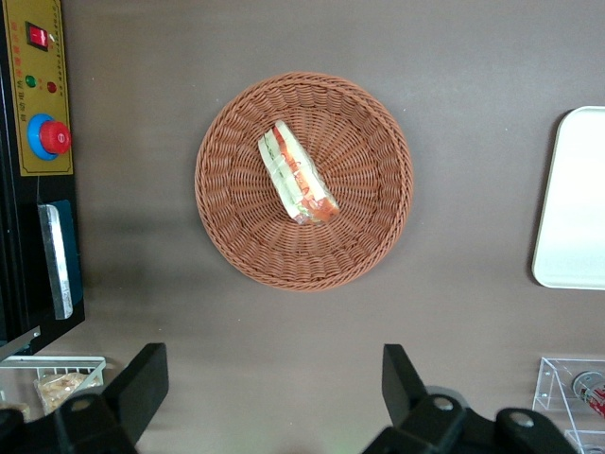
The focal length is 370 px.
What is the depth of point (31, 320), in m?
0.447
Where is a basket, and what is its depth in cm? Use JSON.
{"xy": [354, 141], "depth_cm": 51.3}
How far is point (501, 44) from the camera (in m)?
0.493
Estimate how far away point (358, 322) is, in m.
0.589
